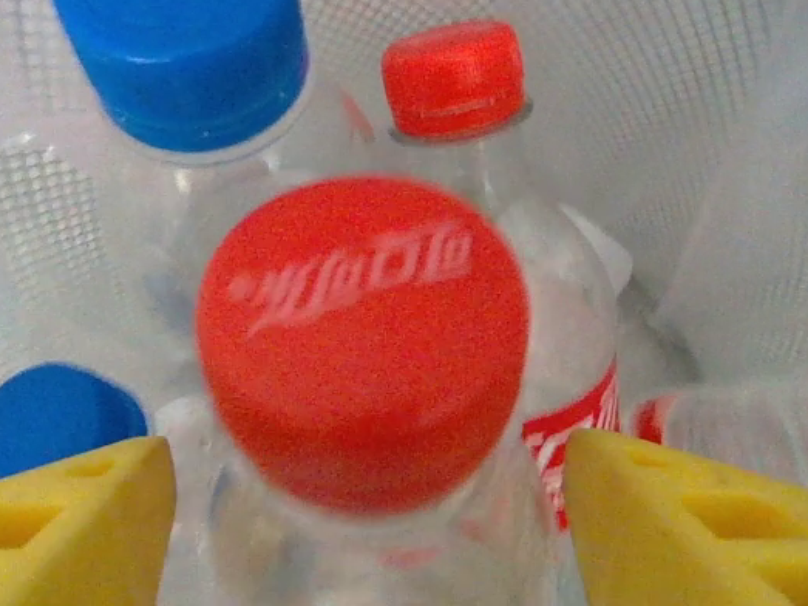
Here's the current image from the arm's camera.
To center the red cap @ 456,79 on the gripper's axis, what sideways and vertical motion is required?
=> 0.8 in to the right, 1.8 in up
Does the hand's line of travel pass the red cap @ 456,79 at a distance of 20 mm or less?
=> no
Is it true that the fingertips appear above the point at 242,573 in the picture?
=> yes
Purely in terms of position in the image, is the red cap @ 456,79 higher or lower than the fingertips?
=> higher
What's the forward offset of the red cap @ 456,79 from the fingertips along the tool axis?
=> 2.6 in
